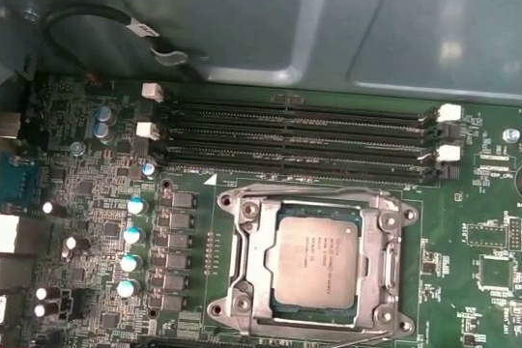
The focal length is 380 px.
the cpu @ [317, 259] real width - 0.045 metres
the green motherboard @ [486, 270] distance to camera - 0.195 metres
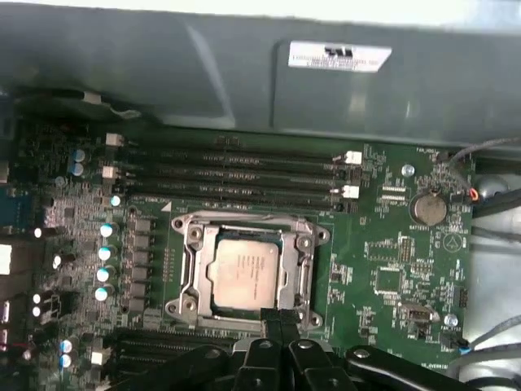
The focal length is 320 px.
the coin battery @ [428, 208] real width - 0.023 metres
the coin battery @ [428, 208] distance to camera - 0.205 metres
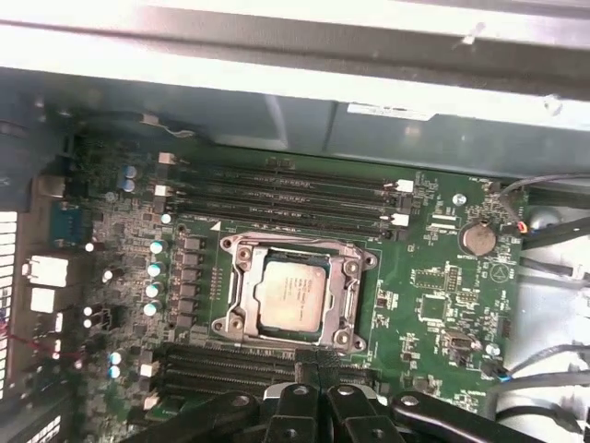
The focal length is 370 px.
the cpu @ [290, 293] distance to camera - 0.236 metres
